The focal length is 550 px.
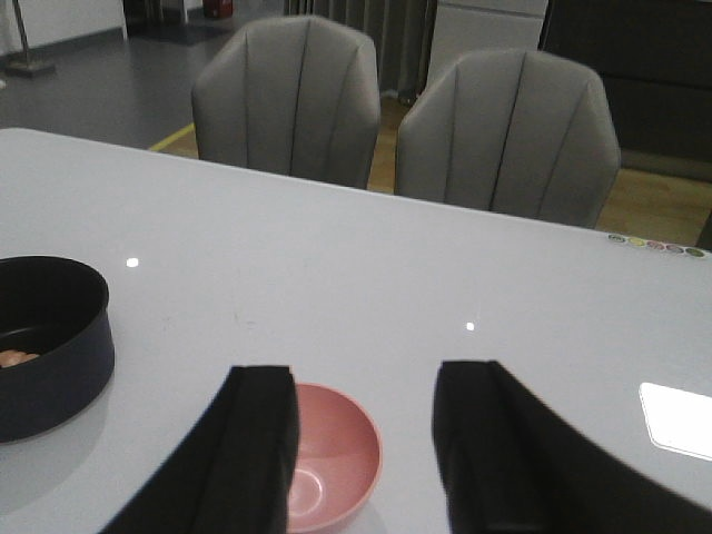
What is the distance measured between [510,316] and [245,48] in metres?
1.016

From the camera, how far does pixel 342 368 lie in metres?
0.567

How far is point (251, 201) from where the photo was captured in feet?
2.858

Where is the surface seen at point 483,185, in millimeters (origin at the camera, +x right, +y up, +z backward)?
(313, 165, -1318)

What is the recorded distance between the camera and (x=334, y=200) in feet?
2.940

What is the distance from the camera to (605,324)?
2.186ft

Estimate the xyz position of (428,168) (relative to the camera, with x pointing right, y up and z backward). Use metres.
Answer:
(0.175, 0.198, -1.270)

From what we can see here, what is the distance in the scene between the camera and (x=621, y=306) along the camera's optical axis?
2.298 feet

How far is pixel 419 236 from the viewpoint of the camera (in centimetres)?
81.7

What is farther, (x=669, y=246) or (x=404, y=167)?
(x=404, y=167)

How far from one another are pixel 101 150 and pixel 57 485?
2.326 feet

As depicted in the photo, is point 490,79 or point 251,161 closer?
point 490,79

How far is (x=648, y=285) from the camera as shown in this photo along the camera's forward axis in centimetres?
74.7

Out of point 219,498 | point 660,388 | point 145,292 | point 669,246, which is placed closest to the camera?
point 219,498

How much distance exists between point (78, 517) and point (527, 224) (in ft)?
2.344

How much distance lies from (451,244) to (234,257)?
0.312 m

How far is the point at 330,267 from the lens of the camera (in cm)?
72.9

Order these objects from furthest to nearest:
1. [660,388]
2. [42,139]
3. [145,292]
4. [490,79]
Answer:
[490,79]
[42,139]
[145,292]
[660,388]

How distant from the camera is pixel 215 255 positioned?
0.732 meters

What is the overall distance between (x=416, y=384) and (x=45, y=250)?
1.664 feet

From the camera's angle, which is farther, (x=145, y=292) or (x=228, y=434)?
(x=145, y=292)

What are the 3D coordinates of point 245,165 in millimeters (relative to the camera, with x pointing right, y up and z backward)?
(-289, 237, -1468)

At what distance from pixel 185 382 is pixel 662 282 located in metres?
0.632
